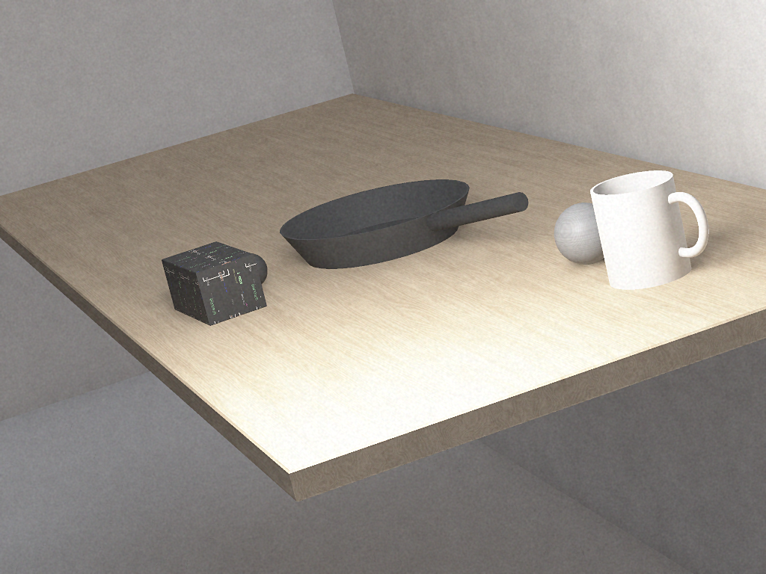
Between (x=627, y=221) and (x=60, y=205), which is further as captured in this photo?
(x=60, y=205)

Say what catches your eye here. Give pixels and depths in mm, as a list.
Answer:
- ball (579, 235): 2124 mm
- mug (645, 229): 2007 mm

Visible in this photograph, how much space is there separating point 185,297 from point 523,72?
2.533 feet

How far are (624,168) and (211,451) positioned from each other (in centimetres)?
155.5

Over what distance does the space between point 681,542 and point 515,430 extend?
581 mm

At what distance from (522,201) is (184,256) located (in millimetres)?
415

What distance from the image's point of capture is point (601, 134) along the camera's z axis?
2696 mm

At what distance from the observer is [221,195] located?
9.883 feet

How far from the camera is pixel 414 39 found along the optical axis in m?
3.28

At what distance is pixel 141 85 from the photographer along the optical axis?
4.45 m

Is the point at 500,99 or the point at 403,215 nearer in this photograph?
the point at 403,215

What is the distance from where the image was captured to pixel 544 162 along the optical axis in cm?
270.7

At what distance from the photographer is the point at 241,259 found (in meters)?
2.29

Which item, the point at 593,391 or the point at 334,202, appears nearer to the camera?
the point at 593,391

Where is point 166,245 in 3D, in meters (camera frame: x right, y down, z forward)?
(-0.298, -0.057, 2.758)

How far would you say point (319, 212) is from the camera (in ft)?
8.37

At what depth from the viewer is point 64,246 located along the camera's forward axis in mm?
2916

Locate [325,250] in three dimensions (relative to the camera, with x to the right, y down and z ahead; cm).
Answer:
(-6.8, -4.4, 238.2)
